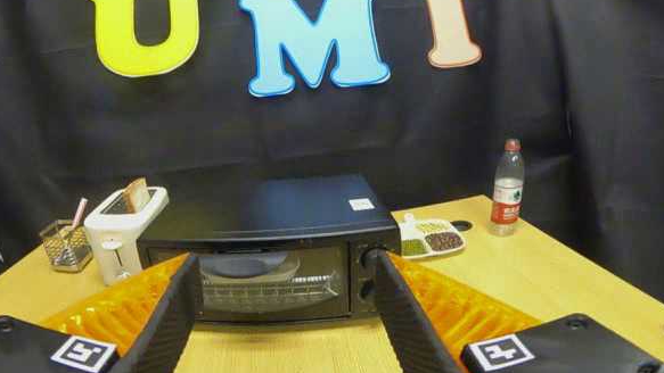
- Out of the surface at (518,6) and the surface at (510,228), which is closer in?
- The surface at (510,228)
- In the actual world, the surface at (510,228) is how far from the surface at (518,6)?
- 72.8 cm
- Guess how far the surface at (529,40) is from the lens.
- 85.9 cm
- How far is the surface at (376,241) from me, looking through this camera?
- 44.2 cm
- what is distance between the surface at (154,127) and the surface at (327,63)
- 47.5 cm
- Please report the distance between the lens and the surface at (350,311).
- 48.0 cm
- Using depth, how far is the surface at (376,241) from the surface at (350,311)?
- 13.0 cm
- How far from the camera would you say the surface at (327,63) is?
- 86.3 cm
